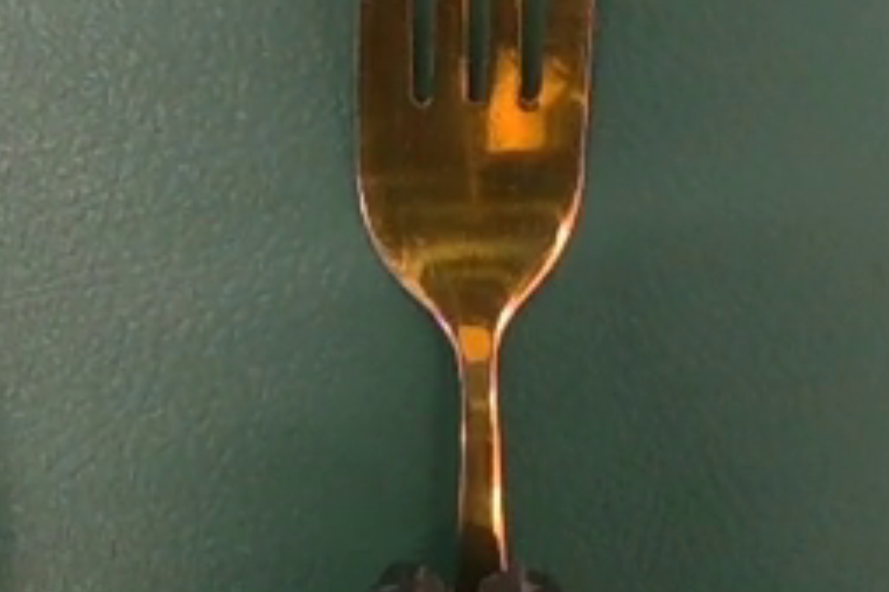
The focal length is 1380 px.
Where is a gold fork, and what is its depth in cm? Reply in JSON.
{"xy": [474, 169], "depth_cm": 14.1}
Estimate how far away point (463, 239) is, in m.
0.142
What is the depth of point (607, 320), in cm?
15.4
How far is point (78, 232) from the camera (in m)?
0.143
